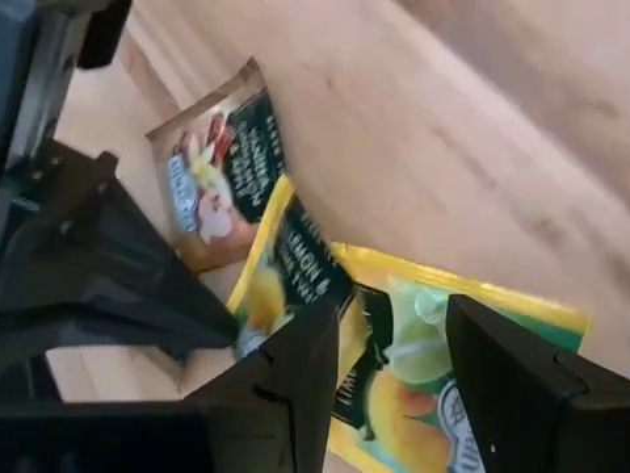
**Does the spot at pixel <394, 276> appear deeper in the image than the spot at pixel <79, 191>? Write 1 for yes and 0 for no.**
0

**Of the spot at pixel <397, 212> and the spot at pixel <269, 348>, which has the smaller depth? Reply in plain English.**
The closer one is the spot at pixel <269, 348>.

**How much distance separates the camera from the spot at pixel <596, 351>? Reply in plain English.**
It's roughly 8.8 cm from the lens.

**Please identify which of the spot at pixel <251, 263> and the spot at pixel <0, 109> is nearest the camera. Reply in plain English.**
That's the spot at pixel <0, 109>.

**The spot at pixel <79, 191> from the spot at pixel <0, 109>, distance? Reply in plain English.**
My estimate is 3.6 cm.

